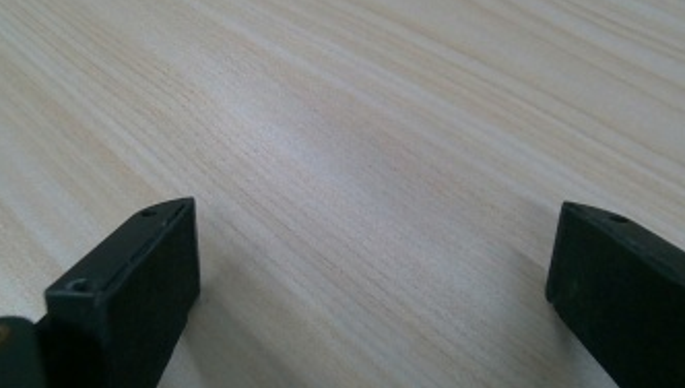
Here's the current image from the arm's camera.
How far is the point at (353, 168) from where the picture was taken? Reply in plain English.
I'd say 12.7 centimeters.
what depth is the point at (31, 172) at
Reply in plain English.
Around 12.5 centimeters.
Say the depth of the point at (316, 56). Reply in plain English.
The camera is 14.5 centimeters from the point at (316, 56).
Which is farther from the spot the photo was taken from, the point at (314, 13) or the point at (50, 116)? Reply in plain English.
That's the point at (314, 13).
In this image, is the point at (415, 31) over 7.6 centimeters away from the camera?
Yes.
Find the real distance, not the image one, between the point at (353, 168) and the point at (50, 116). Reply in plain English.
Estimated: 9.5 centimeters.
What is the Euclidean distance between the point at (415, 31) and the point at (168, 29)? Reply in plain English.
It comes to 8.4 centimeters.
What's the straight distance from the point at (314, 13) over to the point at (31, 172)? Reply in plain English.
About 10.2 centimeters, straight-line.
